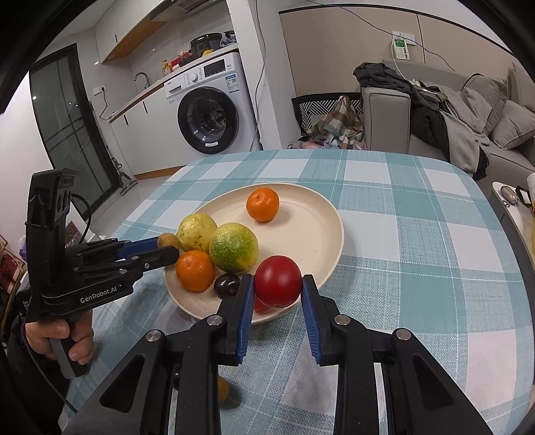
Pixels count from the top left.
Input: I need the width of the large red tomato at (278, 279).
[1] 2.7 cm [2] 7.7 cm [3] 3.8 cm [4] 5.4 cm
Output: [1] 2.7 cm
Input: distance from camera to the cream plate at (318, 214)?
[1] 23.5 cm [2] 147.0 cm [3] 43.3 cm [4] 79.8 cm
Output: [1] 23.5 cm
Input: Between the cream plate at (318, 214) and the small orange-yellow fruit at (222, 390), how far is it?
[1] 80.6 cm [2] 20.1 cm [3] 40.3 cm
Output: [2] 20.1 cm
